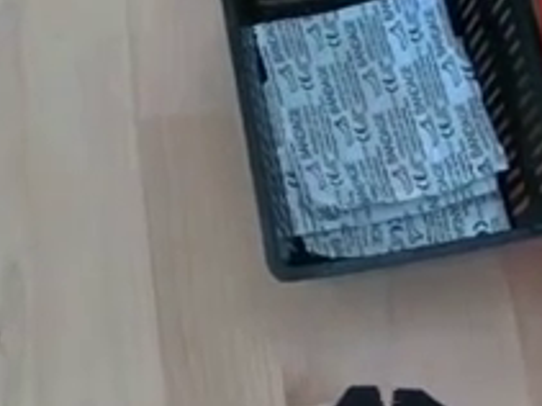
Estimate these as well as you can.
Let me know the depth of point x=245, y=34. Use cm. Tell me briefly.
The camera is separated from point x=245, y=34 by 32.7 cm.
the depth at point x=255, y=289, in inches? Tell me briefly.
The distance between the lens and point x=255, y=289 is 13.1 in.
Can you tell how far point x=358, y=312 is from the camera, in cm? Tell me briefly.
Seen from the camera, point x=358, y=312 lies at a depth of 32.8 cm.
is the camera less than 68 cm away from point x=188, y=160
yes
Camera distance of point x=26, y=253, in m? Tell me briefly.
From the lens, point x=26, y=253 is about 0.344 m away.
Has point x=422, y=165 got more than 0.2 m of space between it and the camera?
yes
